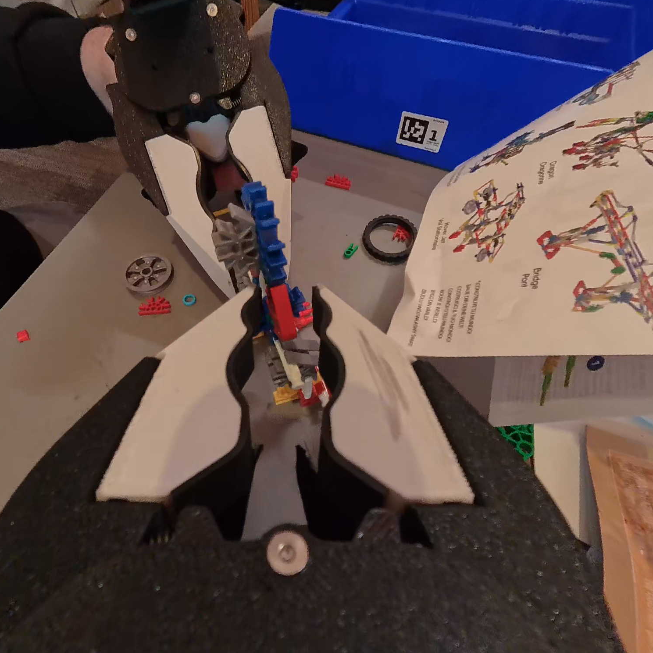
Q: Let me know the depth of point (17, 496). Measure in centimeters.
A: 5.6 cm, roughly.
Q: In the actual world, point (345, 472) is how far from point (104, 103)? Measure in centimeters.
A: My estimate is 34.3 cm.
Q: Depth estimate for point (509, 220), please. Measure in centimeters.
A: The depth is 16.2 cm.
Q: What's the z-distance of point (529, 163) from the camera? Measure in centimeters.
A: Point (529, 163) sits about 17.4 cm away.
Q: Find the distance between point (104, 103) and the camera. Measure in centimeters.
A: 26.8 cm from the camera.
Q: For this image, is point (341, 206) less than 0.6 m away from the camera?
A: yes
